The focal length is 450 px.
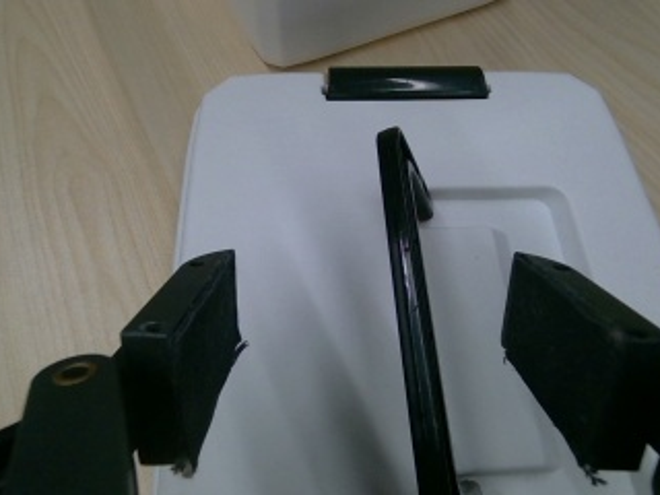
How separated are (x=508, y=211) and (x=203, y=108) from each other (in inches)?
5.04

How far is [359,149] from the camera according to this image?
17.5 centimetres

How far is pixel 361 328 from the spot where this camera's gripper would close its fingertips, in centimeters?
4.0

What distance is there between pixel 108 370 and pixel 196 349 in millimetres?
14

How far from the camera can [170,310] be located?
0.07 meters

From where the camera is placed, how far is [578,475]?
0.13 meters

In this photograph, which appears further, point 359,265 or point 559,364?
point 359,265

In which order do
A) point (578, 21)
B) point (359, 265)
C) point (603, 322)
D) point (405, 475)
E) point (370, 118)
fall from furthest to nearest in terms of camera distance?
point (578, 21)
point (370, 118)
point (359, 265)
point (405, 475)
point (603, 322)

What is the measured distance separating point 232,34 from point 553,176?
17.6cm

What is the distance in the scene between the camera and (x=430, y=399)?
0.321 ft

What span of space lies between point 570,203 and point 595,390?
115mm

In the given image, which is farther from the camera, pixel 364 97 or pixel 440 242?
pixel 364 97

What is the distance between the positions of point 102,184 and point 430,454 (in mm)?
174

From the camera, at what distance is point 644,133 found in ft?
0.73

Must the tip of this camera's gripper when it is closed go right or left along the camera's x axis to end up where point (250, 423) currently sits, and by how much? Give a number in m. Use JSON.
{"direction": "left", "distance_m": 0.032}

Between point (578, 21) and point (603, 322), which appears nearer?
point (603, 322)

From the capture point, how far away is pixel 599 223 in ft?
0.54

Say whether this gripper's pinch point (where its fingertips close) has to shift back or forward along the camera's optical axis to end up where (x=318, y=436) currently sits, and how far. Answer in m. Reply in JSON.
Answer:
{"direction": "forward", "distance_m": 0.020}

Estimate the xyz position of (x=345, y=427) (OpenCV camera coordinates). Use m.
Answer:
(0.005, 0.054, 0.134)

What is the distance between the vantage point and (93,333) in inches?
6.63

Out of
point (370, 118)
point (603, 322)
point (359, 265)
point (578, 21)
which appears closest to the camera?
point (603, 322)

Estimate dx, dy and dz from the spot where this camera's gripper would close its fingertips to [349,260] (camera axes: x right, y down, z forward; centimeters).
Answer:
(-0.1, -0.2, 4.4)

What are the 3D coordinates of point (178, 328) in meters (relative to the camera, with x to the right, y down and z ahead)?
(-0.023, 0.013, 0.069)

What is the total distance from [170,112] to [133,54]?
45 millimetres

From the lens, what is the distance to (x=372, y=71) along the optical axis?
0.615 feet

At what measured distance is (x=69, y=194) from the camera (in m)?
0.19

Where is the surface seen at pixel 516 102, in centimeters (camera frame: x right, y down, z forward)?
(7.8, -6.1, 18.8)
